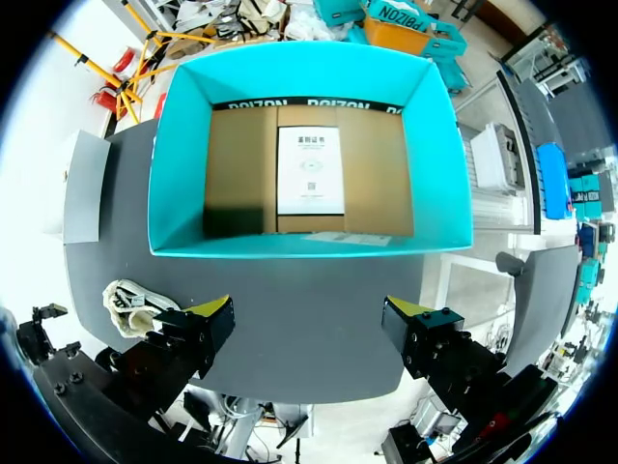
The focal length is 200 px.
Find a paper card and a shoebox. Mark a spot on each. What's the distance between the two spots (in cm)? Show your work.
Paper card: at (311, 170), depth ≈ 34.5 cm
Shoebox: at (298, 72), depth ≈ 25.2 cm
Difference in the image plane ≈ 14.5 cm
Depth difference = 34.5 - 25.2 = 9.3 cm
Distance = sqrt(difference in the image plane^2 + depth difference^2) = sqrt(14.5^2 + 9.3^2) = 17.2 cm
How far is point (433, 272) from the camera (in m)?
1.089
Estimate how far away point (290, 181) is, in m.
0.344
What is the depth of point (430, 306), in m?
1.088
